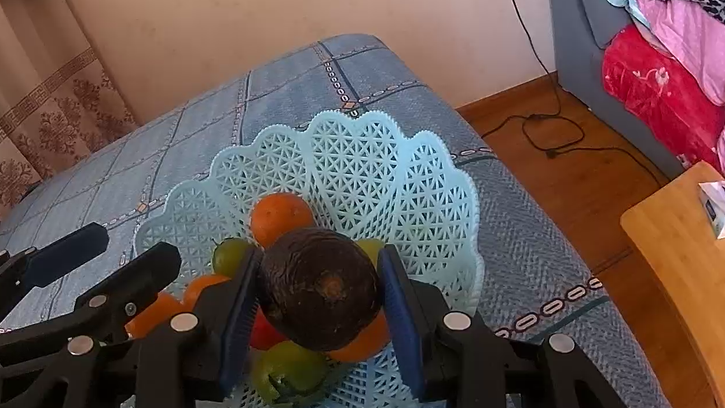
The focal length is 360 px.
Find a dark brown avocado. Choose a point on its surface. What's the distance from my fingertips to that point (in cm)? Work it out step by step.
Where the fingertips would meet: pixel (319, 264), depth ≈ 12.9 cm
Dark brown avocado: pixel (322, 297), depth ≈ 10.1 cm
Ahead = object depth − fingertip depth = 10.1 − 12.9 = -2.8 cm
Right of the fingertips ≈ 0.0 cm
Down from the fingertips ≈ 0.2 cm
Total distance = √(ahead² + right² + down²) = √((-2.8)² + 0.0² + 0.2²) = 2.8 cm
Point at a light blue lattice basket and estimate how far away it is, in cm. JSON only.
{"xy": [380, 157], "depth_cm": 20.8}
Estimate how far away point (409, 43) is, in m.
1.204
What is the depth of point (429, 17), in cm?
115.3
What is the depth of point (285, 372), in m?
0.128
